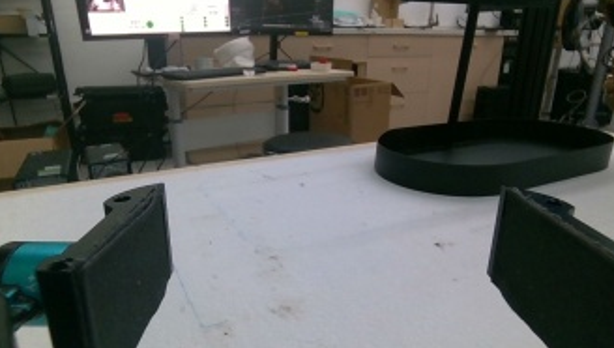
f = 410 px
**Question:** Tell me the distance between the camera and the tray at x=493, y=154. No need to be exact.
**Answer:** 0.5m.

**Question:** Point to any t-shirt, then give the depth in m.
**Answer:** Not found.

**Question:** Can you tell me which is farther away, point x=307, y=249 or point x=225, y=126?
**Answer:** Point x=225, y=126.

**Question:** How much distance separates the camera from point x=242, y=101? No need to be exact.
**Answer:** 2.2m.

